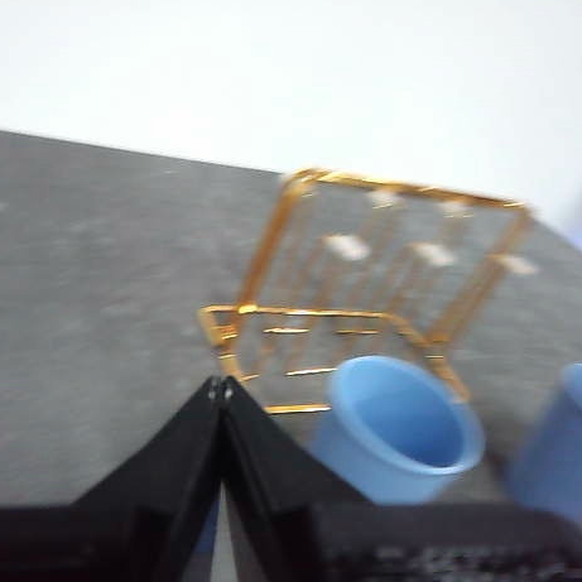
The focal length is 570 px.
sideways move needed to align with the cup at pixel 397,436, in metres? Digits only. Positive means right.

0.111

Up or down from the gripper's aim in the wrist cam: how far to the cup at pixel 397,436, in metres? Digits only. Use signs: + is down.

0.146

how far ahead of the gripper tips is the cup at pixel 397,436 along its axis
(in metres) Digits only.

0.188

